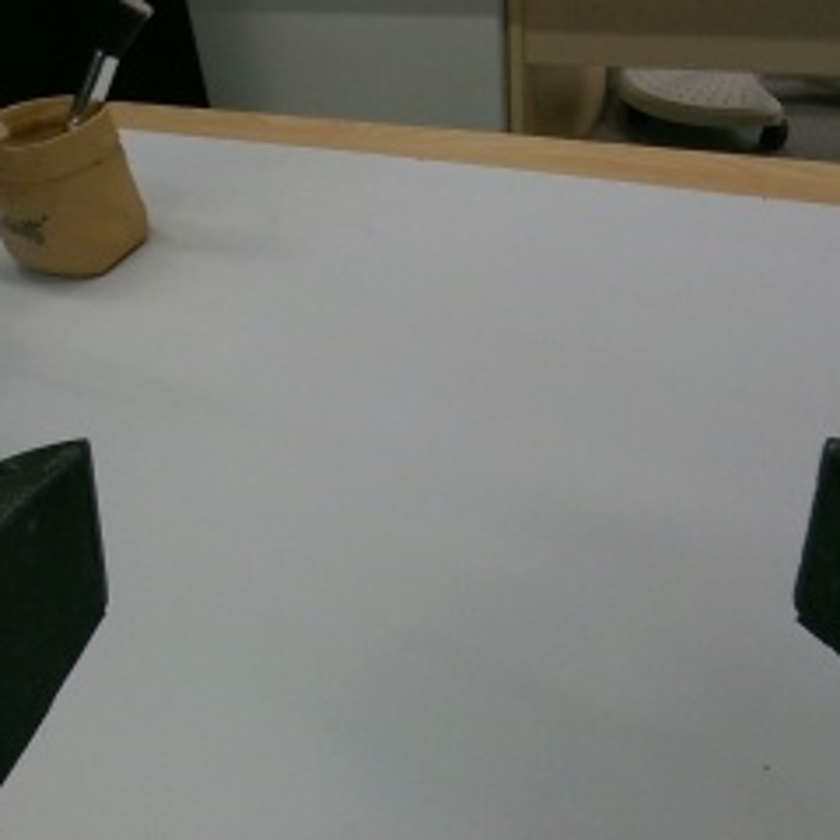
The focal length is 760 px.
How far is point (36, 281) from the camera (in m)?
0.426
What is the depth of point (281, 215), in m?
0.449
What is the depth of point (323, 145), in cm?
56.7
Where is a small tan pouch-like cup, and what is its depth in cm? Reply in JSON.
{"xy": [64, 201], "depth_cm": 39.1}
